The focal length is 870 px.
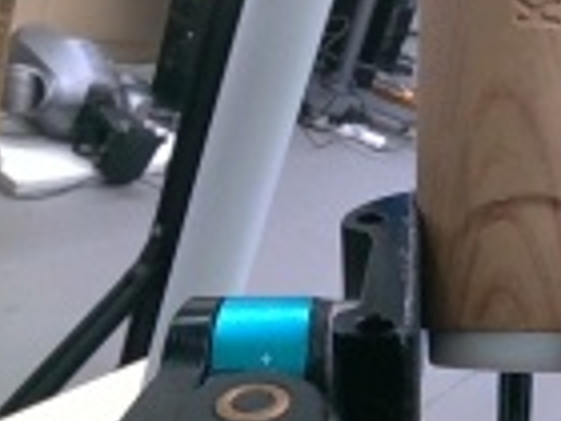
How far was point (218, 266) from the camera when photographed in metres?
0.217

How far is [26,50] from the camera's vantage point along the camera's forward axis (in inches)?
99.13

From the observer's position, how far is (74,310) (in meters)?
1.903

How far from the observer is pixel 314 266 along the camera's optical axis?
2423mm

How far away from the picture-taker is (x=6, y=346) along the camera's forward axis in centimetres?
172.9

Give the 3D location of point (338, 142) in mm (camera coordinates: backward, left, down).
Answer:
(-3512, -244, -272)

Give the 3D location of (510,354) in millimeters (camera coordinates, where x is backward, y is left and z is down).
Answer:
(-92, -25, 16)

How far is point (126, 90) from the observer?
2.638 meters

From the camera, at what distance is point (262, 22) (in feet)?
0.652

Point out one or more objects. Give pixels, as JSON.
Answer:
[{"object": "round metal mesh strainer", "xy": [514, 34]}]

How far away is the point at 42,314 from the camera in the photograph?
185.0 cm
